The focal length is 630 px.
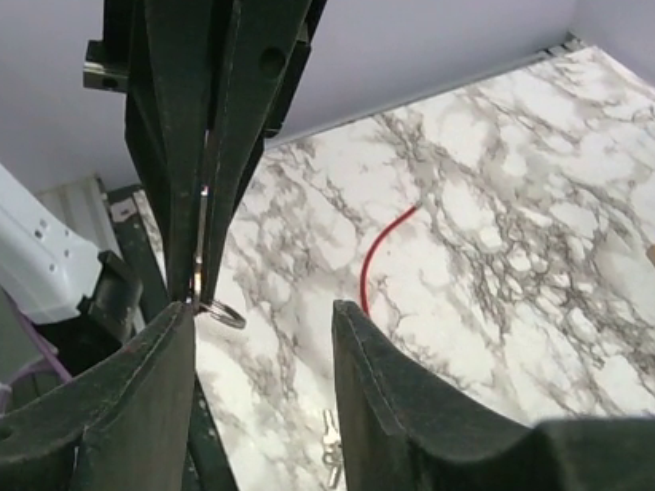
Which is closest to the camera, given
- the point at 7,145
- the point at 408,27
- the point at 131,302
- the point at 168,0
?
the point at 168,0

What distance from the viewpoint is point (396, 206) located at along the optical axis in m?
0.74

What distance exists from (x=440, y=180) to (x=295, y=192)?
17.6 centimetres

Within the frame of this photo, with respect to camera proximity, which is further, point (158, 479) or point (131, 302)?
point (131, 302)

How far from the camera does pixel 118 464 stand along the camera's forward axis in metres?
0.08

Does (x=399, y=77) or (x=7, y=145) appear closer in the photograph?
(x=7, y=145)

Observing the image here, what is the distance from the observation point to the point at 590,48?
943 mm

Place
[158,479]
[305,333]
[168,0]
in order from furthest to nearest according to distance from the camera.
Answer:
1. [305,333]
2. [168,0]
3. [158,479]

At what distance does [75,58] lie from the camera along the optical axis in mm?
662

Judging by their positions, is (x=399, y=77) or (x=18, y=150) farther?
(x=399, y=77)

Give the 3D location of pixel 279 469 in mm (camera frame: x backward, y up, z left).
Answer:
(-545, -194, 42)

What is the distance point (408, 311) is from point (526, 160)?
0.28 meters

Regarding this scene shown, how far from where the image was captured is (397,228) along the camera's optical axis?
0.72 m

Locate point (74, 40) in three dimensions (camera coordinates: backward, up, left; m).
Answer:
(-0.648, 0.220, 0.272)

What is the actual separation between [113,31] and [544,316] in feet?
1.76

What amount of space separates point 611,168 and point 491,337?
299 mm

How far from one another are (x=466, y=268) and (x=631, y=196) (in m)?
0.23

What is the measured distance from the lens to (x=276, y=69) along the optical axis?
7.42 inches

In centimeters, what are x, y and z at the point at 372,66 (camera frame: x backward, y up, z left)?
(-86.1, 24.7, -6.0)

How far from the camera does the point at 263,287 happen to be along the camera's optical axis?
0.67 m

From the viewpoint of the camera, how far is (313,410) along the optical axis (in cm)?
58.0

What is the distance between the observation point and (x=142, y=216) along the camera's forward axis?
2.450ft

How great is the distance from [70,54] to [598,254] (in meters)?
0.61
